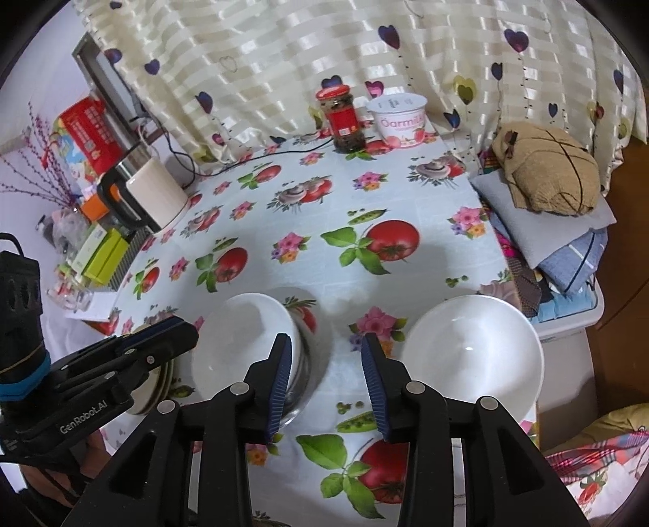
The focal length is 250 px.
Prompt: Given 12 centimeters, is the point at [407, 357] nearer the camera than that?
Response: no

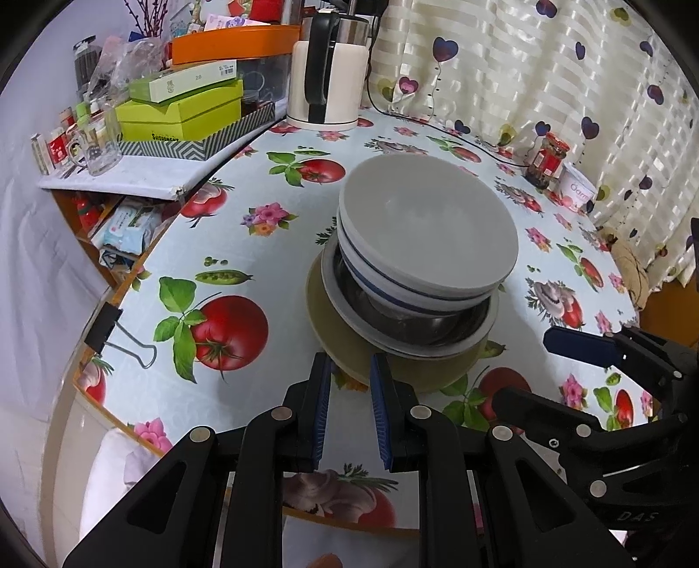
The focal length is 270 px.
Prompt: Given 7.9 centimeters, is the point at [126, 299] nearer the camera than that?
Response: no

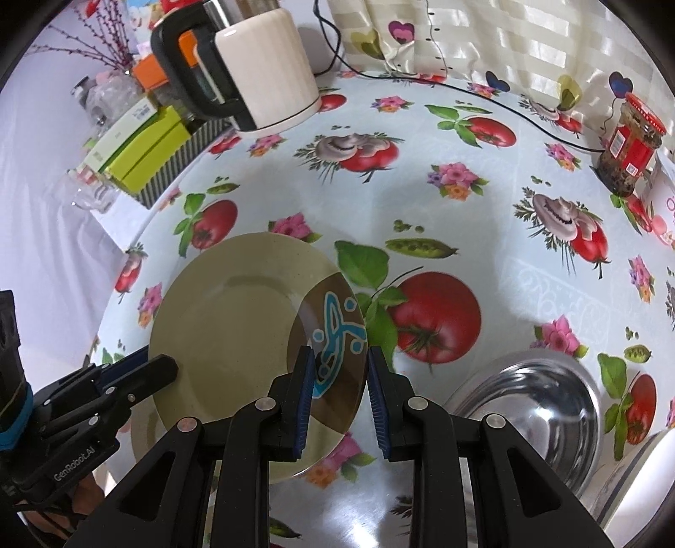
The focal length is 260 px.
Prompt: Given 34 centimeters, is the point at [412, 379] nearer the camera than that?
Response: yes

